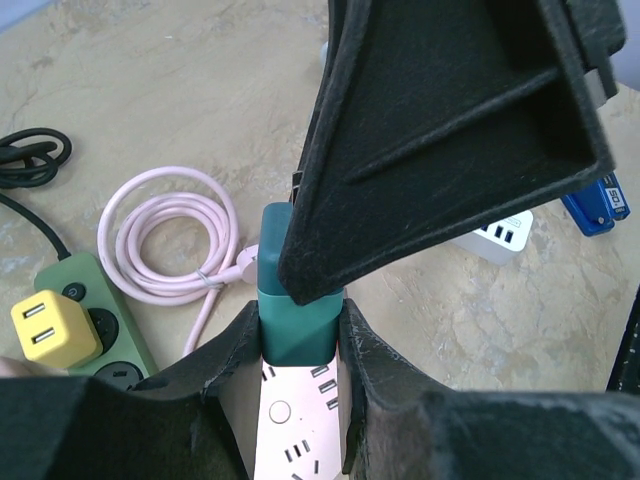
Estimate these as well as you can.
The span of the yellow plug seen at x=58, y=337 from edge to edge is 0.044m.
